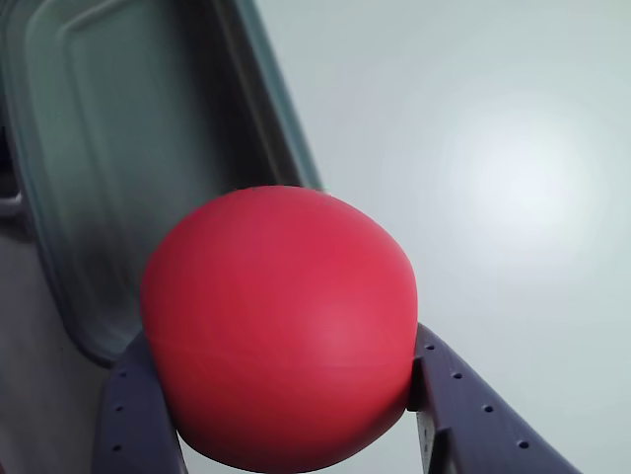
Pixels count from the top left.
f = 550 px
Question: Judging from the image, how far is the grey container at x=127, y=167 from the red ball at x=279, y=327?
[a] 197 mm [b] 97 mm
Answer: [a] 197 mm

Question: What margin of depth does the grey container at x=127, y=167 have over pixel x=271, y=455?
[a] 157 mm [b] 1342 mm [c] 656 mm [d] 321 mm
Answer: [a] 157 mm

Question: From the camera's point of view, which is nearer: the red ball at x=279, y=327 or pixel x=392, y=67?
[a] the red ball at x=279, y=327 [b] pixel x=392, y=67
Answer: [a] the red ball at x=279, y=327

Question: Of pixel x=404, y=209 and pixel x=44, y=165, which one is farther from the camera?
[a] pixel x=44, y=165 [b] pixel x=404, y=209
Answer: [b] pixel x=404, y=209

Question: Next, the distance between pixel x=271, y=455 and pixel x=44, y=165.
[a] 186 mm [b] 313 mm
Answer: [a] 186 mm

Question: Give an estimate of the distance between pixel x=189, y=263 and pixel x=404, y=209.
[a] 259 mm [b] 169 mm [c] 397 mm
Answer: [b] 169 mm

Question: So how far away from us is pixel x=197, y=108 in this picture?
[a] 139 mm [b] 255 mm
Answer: [b] 255 mm

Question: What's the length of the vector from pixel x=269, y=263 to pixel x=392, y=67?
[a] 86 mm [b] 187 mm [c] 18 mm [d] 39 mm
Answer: [b] 187 mm

